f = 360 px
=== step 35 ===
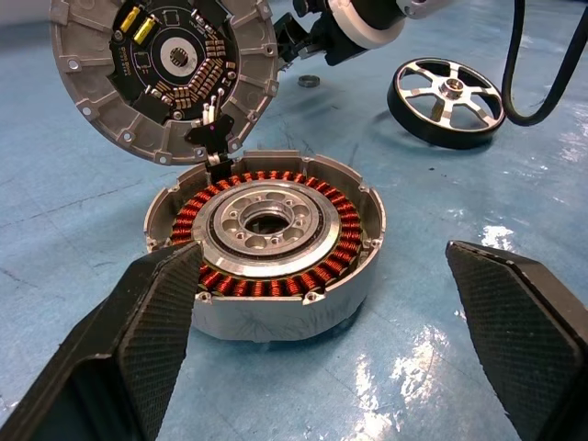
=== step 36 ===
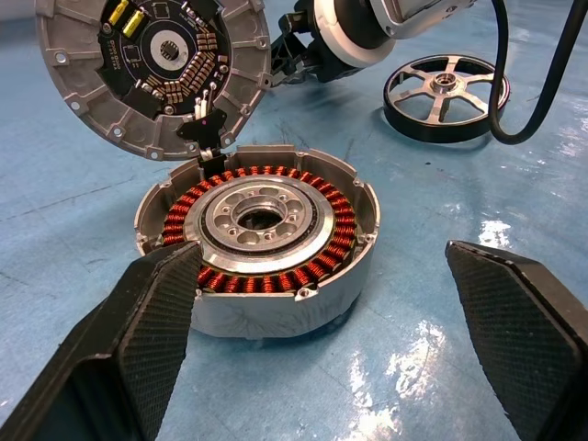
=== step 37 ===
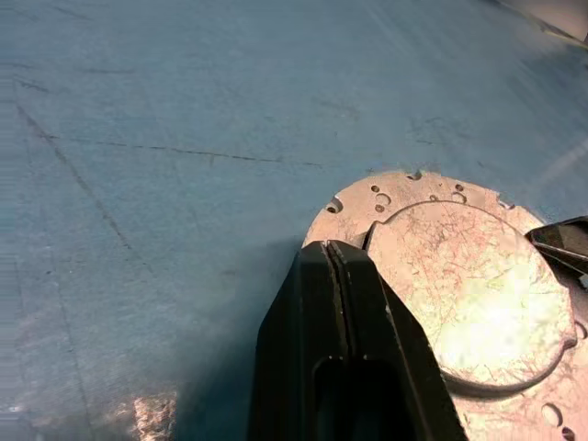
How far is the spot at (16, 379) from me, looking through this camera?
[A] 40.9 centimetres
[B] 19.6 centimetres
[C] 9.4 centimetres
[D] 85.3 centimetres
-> [C]
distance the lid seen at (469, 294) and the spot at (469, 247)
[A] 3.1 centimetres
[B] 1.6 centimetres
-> [B]
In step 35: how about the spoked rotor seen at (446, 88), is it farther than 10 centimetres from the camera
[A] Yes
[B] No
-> [A]
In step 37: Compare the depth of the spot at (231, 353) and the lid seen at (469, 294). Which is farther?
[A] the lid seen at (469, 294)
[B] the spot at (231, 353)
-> [B]
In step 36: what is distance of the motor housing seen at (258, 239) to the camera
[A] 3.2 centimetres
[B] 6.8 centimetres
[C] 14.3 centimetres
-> [C]
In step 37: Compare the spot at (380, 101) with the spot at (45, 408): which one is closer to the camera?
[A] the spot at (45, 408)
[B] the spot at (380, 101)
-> [A]
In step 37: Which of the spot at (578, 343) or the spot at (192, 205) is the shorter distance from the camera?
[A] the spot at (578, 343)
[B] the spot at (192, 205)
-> [A]
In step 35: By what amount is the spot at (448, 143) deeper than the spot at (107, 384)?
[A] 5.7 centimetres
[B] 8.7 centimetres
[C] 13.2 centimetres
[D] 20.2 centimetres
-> [D]
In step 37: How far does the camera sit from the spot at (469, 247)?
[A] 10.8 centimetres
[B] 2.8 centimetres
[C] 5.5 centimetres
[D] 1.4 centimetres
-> [A]
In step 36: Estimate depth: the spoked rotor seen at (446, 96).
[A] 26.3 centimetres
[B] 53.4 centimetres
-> [A]
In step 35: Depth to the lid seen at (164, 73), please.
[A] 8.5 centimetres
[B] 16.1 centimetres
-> [B]
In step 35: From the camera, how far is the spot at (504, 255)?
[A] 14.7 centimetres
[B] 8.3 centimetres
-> [B]
